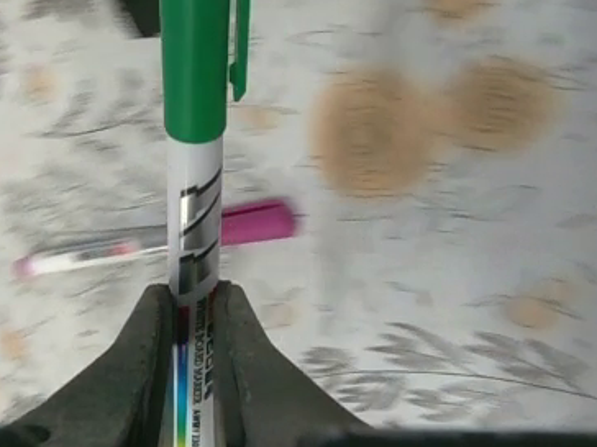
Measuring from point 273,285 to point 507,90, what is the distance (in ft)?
0.36

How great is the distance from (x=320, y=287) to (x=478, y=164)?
7.2 cm

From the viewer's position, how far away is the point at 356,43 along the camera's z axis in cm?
24.8

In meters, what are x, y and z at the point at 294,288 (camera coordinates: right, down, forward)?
(-0.002, 0.025, 0.275)

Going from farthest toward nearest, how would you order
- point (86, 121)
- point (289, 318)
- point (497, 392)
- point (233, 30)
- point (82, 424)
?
point (86, 121), point (289, 318), point (497, 392), point (233, 30), point (82, 424)

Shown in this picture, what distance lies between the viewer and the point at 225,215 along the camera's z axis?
276 millimetres

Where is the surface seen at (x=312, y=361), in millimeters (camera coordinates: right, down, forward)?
(4, 53, 277)

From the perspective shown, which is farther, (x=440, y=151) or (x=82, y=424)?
(x=440, y=151)

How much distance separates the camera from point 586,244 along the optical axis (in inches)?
9.16

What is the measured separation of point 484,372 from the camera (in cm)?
25.3

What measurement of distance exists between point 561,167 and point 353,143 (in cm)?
6.7

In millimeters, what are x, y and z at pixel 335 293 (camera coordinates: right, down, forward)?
(13, 26, 268)

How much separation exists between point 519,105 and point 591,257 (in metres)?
0.05

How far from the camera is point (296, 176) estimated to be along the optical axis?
0.27 m

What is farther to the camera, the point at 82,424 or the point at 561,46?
the point at 561,46

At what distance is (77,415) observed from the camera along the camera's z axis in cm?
7.6

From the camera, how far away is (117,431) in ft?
0.24

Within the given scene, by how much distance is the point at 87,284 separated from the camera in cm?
31.4

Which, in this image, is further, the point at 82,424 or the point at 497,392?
the point at 497,392

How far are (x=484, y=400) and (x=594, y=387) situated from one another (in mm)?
34

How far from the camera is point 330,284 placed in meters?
0.27

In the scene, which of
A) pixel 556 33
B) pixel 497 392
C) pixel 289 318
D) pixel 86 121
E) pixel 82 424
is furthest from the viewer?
pixel 86 121

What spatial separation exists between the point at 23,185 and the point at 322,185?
14.8 cm
